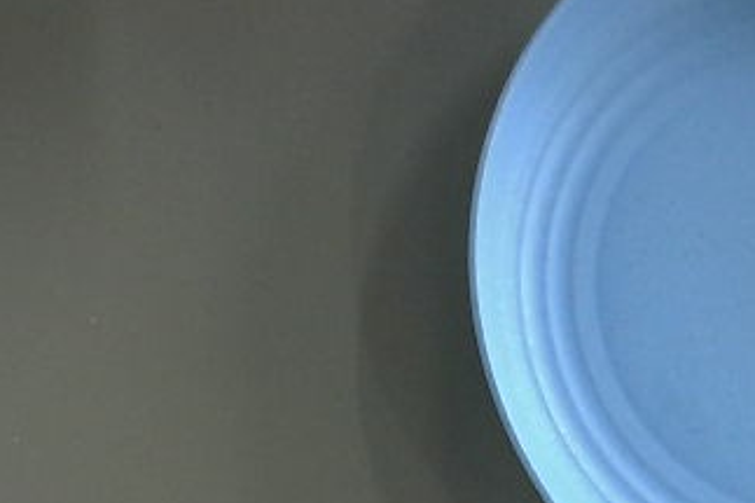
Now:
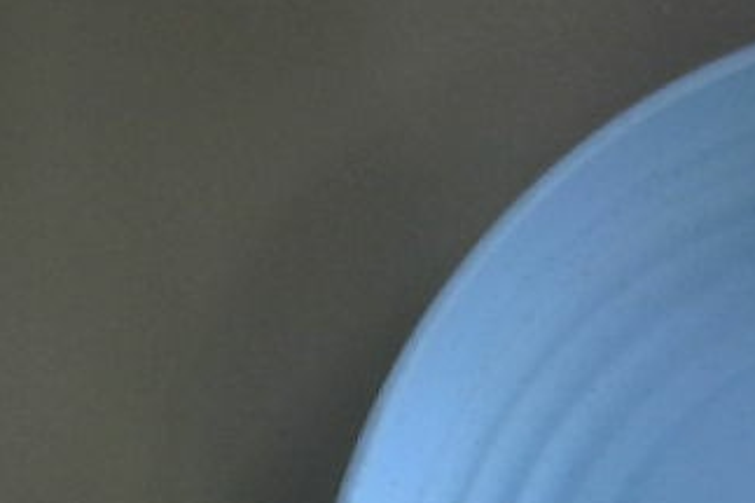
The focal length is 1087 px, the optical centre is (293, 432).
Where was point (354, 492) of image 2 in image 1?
[490, 141]
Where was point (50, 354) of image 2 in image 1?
[301, 81]
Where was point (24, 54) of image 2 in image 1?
out of view
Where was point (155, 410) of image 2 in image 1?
[362, 114]
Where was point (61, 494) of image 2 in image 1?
[310, 161]
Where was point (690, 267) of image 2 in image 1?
[668, 35]
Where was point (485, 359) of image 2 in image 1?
[557, 76]
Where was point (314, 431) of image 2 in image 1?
[452, 129]
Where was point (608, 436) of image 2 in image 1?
[621, 132]
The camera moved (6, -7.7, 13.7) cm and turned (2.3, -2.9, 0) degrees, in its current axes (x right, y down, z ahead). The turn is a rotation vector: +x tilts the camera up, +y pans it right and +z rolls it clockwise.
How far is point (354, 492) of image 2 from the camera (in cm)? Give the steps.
In image 1: (490, 141)
Lens distortion: small
Corrected for the turn = (490, 141) rotated by (-2.3, 2.9, 0) degrees = (545, 185)
Shift in y = 185 - 492 = -307 px
Pixels from centre = 185 - 432 = -247 px
Depth = (focal length * move down - pixels from centre * move ahead) / shift = (1087 * (-7.7) - (-247) * 13.7) / (-307) = (-8369.9 - (-3383.9)) / (-307) = -4986 / (-307) = 16.2 cm
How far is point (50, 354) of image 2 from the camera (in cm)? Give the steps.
In image 1: (301, 81)
Lens distortion: small
Corrected for the turn = (301, 81) rotated by (-2.3, 2.9, 0) degrees = (356, 128)
Shift in x = 356 - 50 = 306 px
Pixels from centre = 356 - 293 = 63 px
Depth = (focal length * move right - pixels from centre * move ahead) / shift = (1087 * 6 - 63 * 13.7) / 306 = (6522 - 863.1) / 306 = 5658.9 / 306 = 18.5 cm
